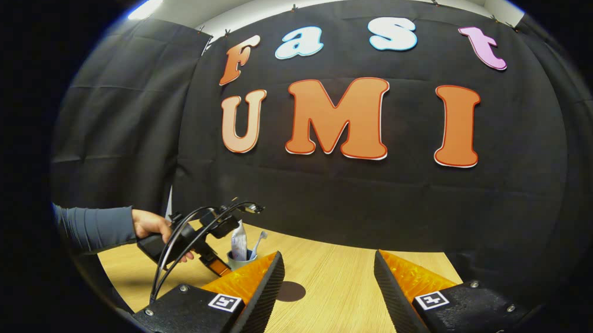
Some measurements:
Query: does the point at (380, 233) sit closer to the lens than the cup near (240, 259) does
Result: no
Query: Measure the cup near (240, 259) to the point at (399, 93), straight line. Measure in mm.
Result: approximately 696 mm
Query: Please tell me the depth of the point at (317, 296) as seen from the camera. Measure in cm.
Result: approximately 34.6 cm
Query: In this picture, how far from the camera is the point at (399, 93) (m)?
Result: approximately 0.469 m
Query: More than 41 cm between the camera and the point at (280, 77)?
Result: yes
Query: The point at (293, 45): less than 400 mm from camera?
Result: no
